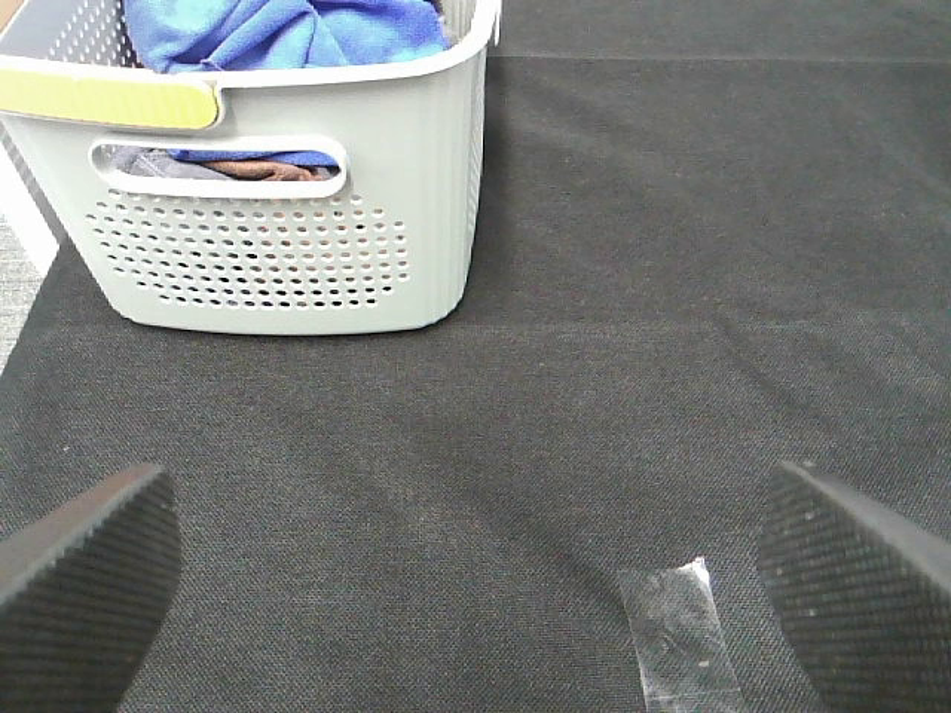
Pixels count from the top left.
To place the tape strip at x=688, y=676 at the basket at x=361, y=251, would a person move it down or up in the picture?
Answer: Up.
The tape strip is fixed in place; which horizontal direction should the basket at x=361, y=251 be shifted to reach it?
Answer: Right.
